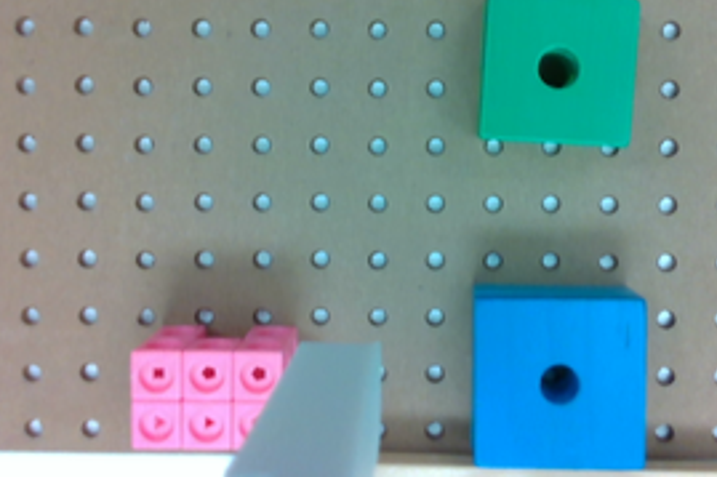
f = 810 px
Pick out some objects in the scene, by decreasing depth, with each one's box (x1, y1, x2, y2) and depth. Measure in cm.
- blue cube block: [472, 285, 648, 469]; 35.6 cm
- pink block: [152, 325, 208, 341]; 34.9 cm
- pink block: [245, 325, 299, 360]; 34.7 cm
- pink block: [181, 402, 232, 450]; 32.5 cm
- pink block: [131, 402, 181, 450]; 32.5 cm
- pink block: [232, 402, 267, 450]; 32.3 cm
- pink block: [131, 336, 187, 400]; 32.3 cm
- pink block: [181, 338, 240, 402]; 32.2 cm
- pink block: [235, 338, 291, 402]; 32.2 cm

